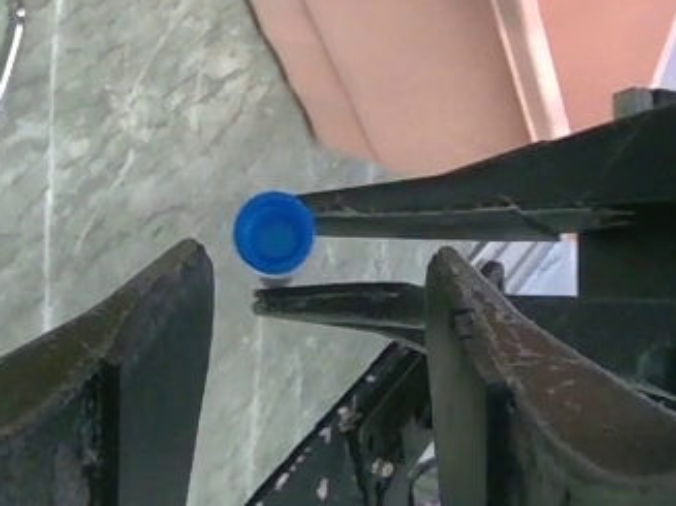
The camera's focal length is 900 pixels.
Let's figure out how wide the blue cap located at <273, 224> is.
=> About 13 millimetres
Estimate the camera's range to the blue cap located at <273, 224>.
=> About 141 millimetres
